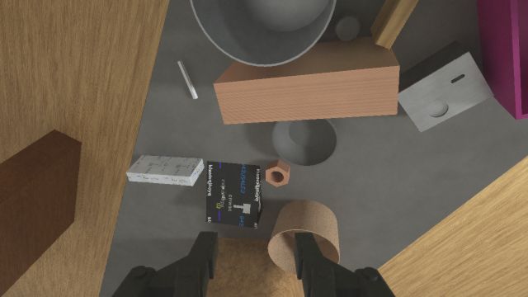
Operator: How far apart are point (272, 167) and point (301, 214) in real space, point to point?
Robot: about 97 mm
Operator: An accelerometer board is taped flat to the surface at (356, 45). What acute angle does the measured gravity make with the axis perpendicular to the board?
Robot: about 90°
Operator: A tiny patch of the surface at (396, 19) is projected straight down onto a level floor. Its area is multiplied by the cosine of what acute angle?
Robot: about 1°
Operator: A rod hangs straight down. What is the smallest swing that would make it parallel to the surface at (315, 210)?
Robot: about 5°
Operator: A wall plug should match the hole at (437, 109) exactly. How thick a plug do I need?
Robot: about 23 mm
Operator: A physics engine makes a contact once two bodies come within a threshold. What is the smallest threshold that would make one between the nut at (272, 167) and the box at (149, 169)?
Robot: about 120 mm
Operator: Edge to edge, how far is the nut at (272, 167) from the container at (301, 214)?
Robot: about 53 mm
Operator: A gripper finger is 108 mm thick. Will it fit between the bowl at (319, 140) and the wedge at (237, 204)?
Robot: no
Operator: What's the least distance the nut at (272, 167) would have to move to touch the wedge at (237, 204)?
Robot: about 14 mm
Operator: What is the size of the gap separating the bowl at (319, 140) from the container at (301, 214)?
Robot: about 92 mm
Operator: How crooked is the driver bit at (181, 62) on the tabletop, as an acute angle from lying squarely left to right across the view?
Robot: about 73°
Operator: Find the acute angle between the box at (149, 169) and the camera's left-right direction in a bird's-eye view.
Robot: about 5°
